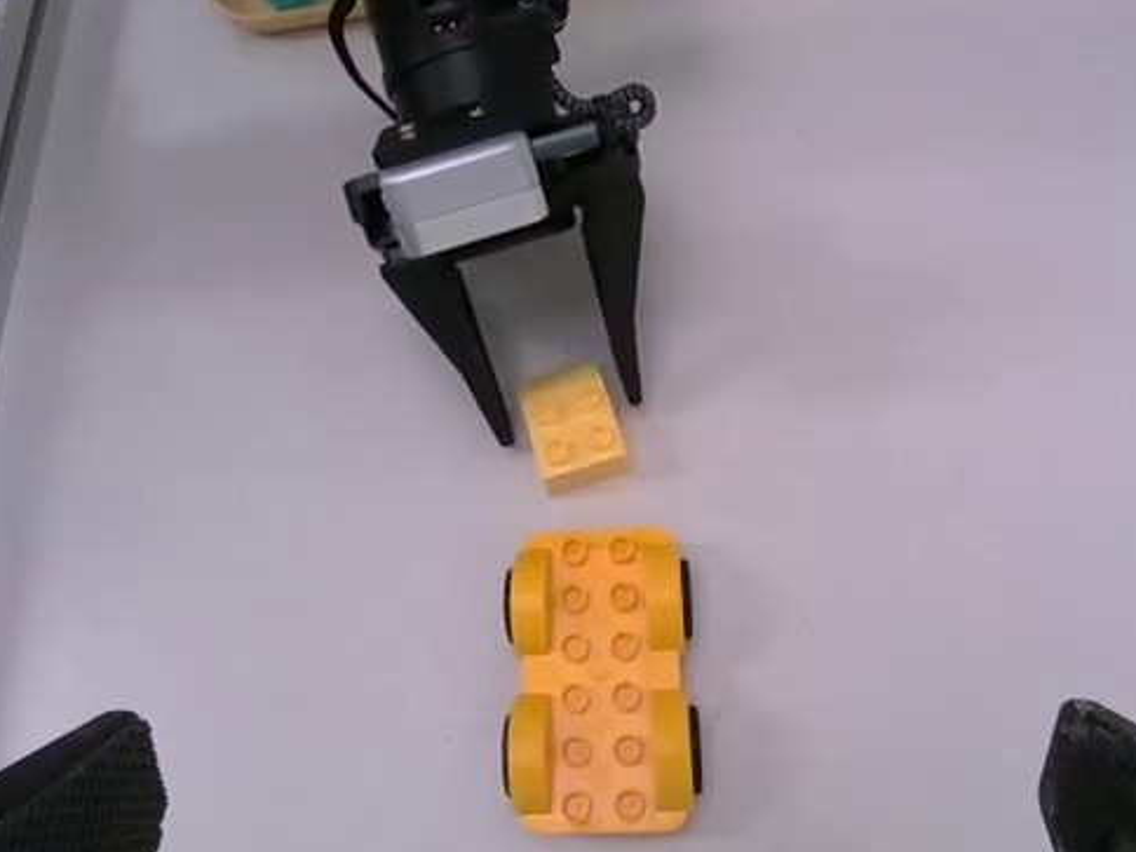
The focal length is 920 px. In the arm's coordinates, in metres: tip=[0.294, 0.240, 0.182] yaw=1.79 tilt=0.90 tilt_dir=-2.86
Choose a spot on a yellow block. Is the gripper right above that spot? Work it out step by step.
Yellow block: pixel (571, 411)
Going straight down, the gripper lands at: (658, 826)
Error right in the image ≈ -0.026 m
Error up in the image ≈ 0.138 m
Image right, in the arm's axes = (cos(yaw), sin(yaw)) = (cos(1.79), sin(1.79)) = (-0.217, 0.976)
Image up, in the arm's axes = (-sin(yaw), cos(yaw)) = (-0.976, -0.217)
Move = error right × image right + error up × image up = -0.026 × (-0.217, 0.976) + 0.138 × (-0.976, -0.217) = (-0.129, -0.055) m
Goal = tip + move = (0.294, 0.240) + (-0.129, -0.055) = (0.165, 0.185) m
Distance to move = √((-0.129)² + (-0.055)²) = 0.140 m
Lined up (within 0.02 m)? 0.140 ≥ 0.02, so no
